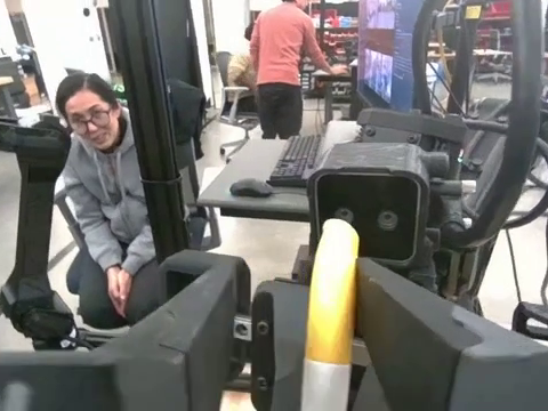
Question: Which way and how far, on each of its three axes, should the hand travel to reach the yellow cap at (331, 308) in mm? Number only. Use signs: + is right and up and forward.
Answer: (+8, -2, -17)

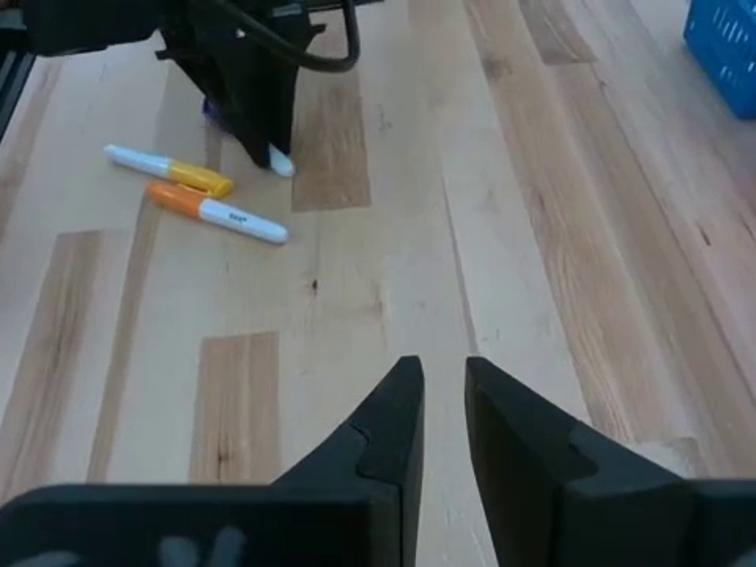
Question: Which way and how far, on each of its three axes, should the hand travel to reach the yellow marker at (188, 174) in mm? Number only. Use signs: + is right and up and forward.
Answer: (-129, +13, +200)

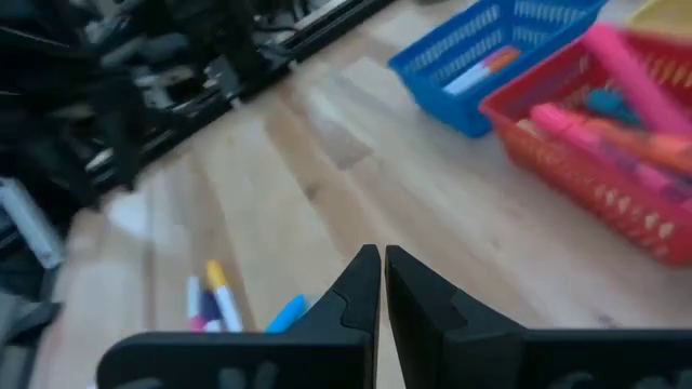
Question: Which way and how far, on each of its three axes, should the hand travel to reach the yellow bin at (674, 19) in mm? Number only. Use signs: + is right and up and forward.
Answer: (+234, +88, +196)

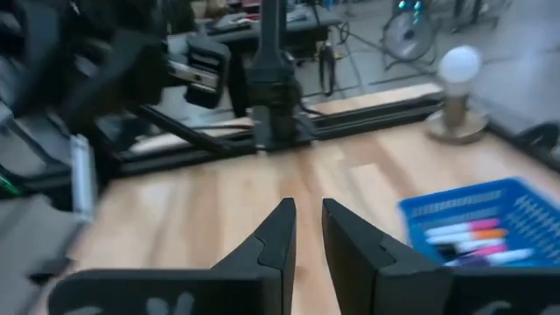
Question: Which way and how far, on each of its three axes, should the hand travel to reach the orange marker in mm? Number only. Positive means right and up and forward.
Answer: (+199, -149, +184)

